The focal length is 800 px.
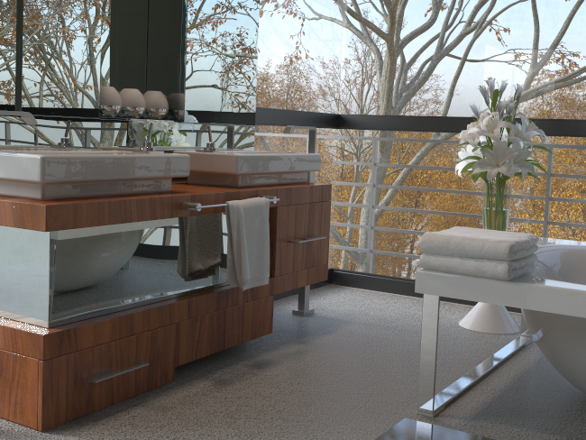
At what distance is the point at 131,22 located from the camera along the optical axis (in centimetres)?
361

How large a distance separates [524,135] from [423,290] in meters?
1.54

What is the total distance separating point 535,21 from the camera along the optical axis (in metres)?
15.5

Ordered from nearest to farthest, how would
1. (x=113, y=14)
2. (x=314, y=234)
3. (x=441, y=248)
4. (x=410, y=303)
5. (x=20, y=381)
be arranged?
1. (x=20, y=381)
2. (x=441, y=248)
3. (x=113, y=14)
4. (x=314, y=234)
5. (x=410, y=303)

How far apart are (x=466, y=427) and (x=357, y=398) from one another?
1.36ft

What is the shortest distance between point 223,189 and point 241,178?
19 cm

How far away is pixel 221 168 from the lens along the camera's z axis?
3393 millimetres

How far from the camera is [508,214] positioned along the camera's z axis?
13.3 feet

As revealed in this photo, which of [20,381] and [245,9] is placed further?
[245,9]

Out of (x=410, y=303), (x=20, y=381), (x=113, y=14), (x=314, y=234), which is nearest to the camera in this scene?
(x=20, y=381)

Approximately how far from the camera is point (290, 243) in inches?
145

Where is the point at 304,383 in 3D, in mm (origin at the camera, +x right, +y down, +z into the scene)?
(42, 624, 3087)

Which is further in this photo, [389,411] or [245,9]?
[245,9]

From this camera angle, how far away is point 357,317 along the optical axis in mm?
4233

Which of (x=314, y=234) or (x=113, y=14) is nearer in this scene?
(x=113, y=14)

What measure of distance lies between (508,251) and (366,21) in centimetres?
1413

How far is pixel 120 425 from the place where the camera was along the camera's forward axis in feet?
8.42

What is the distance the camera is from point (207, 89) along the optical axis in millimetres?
3766

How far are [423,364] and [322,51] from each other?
4.81m

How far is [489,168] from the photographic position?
393 cm

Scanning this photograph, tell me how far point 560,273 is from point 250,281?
1.33 metres

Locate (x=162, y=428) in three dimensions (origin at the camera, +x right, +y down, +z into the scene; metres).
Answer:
(-0.42, 0.66, 2.56)

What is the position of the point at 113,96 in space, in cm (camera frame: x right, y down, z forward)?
(-75, -52, 329)
